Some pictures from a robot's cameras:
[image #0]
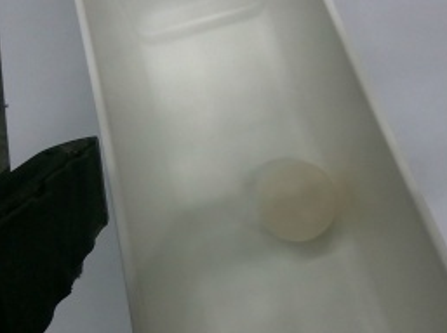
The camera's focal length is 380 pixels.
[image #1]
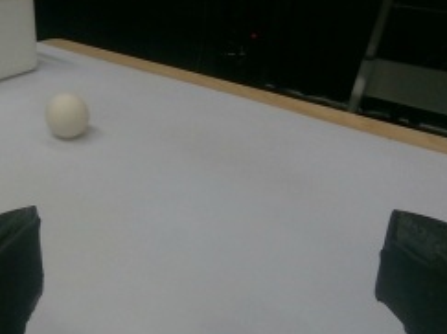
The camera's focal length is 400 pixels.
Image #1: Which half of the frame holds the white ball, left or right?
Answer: left
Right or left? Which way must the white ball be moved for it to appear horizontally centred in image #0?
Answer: left
